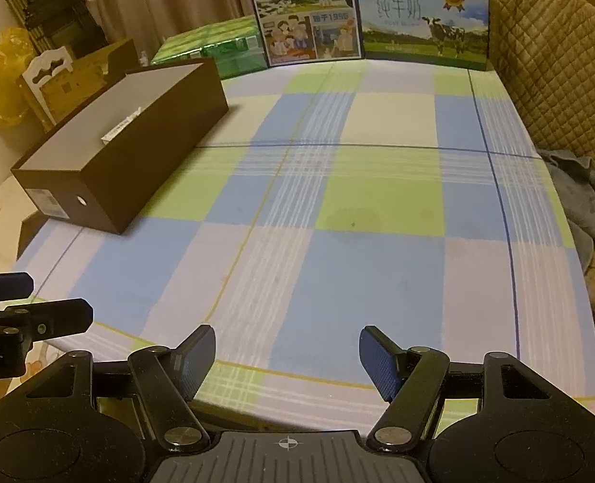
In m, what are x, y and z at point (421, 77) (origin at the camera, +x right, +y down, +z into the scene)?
(0.249, -0.329, 0.635)

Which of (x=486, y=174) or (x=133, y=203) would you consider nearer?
(x=486, y=174)

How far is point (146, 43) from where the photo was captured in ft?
5.579

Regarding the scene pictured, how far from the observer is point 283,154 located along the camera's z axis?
52.9cm

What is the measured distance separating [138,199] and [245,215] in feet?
0.572

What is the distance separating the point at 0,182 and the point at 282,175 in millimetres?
1728

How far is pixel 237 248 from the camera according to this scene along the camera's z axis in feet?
1.351

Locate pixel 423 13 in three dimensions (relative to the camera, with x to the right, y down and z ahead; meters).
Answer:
(0.258, -0.463, 0.588)

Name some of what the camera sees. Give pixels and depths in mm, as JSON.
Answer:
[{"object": "quilted chair", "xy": [562, 73], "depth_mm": 618}]

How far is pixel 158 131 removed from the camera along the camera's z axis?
19.60 inches

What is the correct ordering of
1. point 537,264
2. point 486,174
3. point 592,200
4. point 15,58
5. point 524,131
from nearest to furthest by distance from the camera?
point 537,264 → point 486,174 → point 524,131 → point 592,200 → point 15,58

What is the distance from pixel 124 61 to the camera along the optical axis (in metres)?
1.218

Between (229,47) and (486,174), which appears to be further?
(229,47)

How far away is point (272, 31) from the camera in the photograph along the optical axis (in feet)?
2.315

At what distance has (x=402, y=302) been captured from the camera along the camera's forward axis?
1.074 ft

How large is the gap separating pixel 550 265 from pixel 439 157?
0.723 ft

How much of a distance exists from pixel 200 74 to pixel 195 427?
0.610 m

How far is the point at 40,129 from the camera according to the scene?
1.509m
